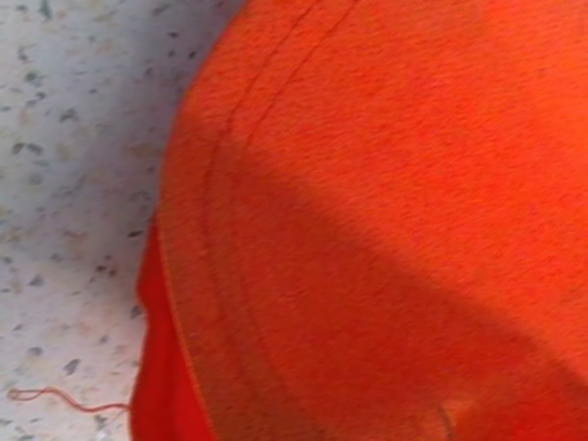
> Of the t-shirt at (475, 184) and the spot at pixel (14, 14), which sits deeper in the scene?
the t-shirt at (475, 184)
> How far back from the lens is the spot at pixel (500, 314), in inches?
~7.6 inches
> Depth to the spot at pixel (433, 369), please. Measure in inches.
~6.6 inches
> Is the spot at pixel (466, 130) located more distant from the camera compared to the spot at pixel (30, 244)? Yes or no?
yes
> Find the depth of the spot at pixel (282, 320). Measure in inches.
~5.4 inches
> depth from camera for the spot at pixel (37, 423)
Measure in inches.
~5.2 inches
